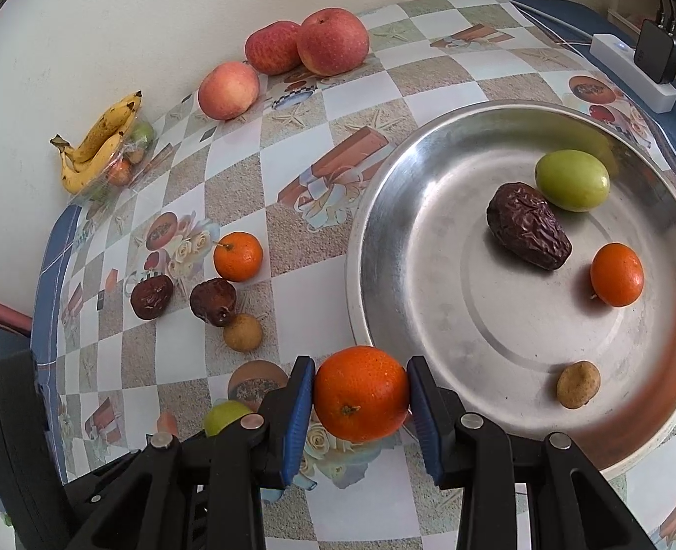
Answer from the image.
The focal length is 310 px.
Between the spot at pixel [174, 387] and the spot at pixel [319, 503], which is at greater depth? Use a full sentence. Of the pair the spot at pixel [174, 387] and the spot at pixel [319, 503], the one farther out is the spot at pixel [174, 387].
Between the spot at pixel [231, 351] and the spot at pixel [218, 44], which is at greater depth? Use a full sentence. Of the pair the spot at pixel [231, 351] and the spot at pixel [218, 44], the one farther out is the spot at pixel [218, 44].
Between the spot at pixel [230, 203] and the spot at pixel [168, 157], which is at greater depth? Use a full sentence. Of the pair the spot at pixel [230, 203] and the spot at pixel [168, 157], the one farther out is the spot at pixel [168, 157].
For this image, determine the depth of the spot at pixel [271, 82]. Roughly is fine. Use a full sentence. The distance from the camera to the spot at pixel [271, 82] comes out to 32 cm.
Give me the direct distance from the spot at pixel [319, 503] to the spot at pixel [218, 44]. Roughly is fine. Use a full sentence. The actual distance between the spot at pixel [319, 503] and the spot at pixel [218, 44] is close to 54 cm.
Quick check: how far is the spot at pixel [174, 387] from the spot at pixel [231, 351]? Roughly is fine. Use a full sentence. The segment joining the spot at pixel [174, 387] and the spot at pixel [231, 351] has a length of 7 cm.
